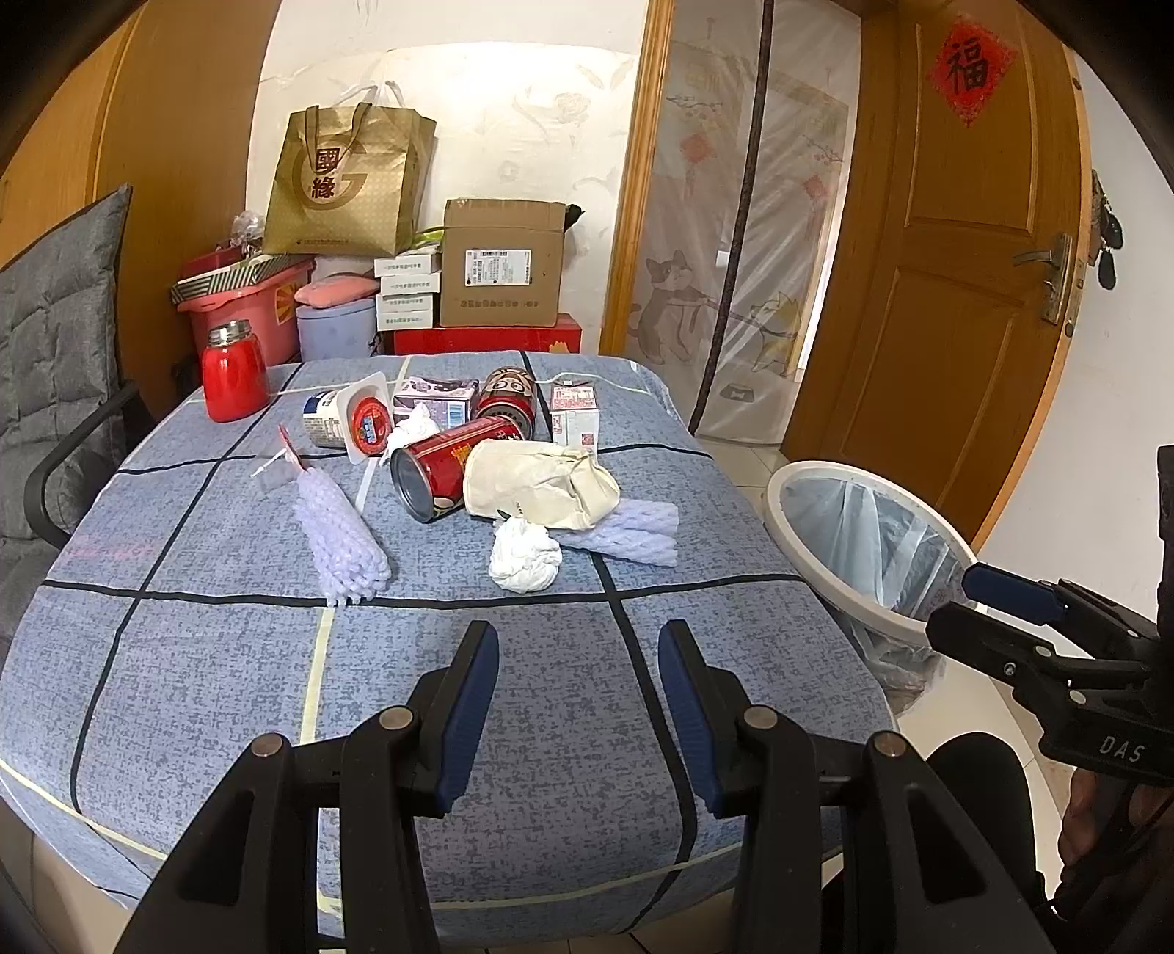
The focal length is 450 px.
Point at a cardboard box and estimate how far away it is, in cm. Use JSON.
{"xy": [503, 246], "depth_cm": 75.6}
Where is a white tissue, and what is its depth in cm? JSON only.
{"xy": [523, 561], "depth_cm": 23.5}
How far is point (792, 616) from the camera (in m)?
0.244
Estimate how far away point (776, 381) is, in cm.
150.4
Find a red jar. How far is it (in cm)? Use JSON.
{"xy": [234, 385], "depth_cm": 36.1}
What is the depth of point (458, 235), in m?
0.719
